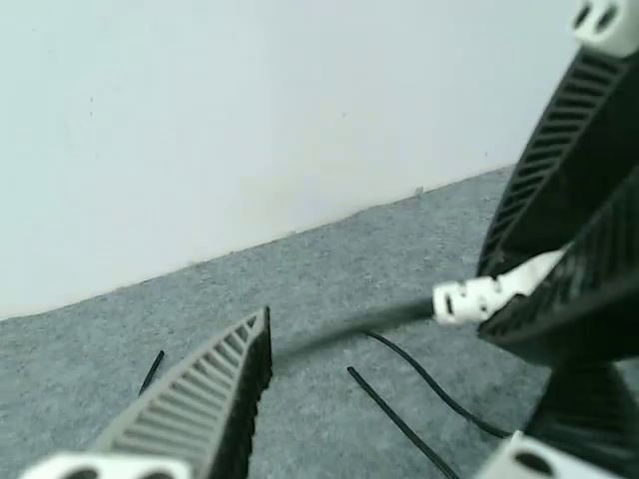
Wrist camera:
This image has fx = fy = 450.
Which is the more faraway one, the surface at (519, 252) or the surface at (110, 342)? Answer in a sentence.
That's the surface at (110, 342).

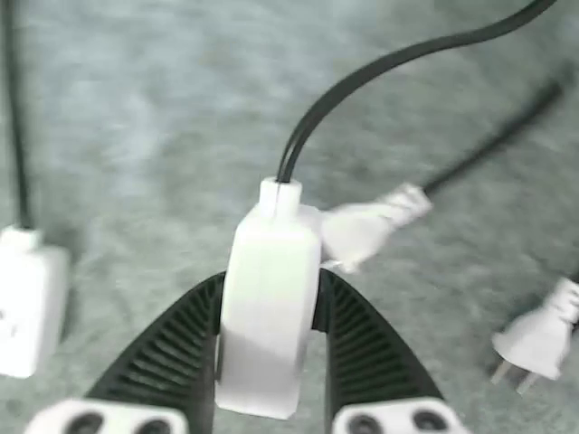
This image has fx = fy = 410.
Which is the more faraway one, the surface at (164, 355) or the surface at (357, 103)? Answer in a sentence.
That's the surface at (357, 103).

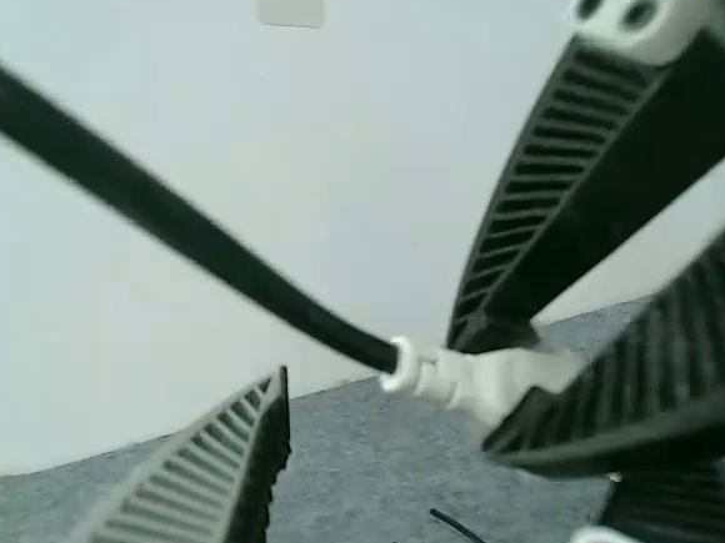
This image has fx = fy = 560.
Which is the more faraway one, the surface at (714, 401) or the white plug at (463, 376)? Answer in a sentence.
That's the white plug at (463, 376).

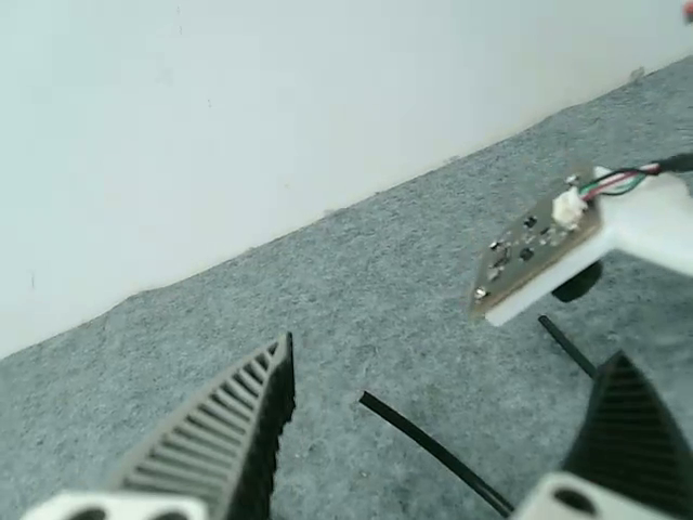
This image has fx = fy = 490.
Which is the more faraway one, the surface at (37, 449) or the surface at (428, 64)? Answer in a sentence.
That's the surface at (428, 64).

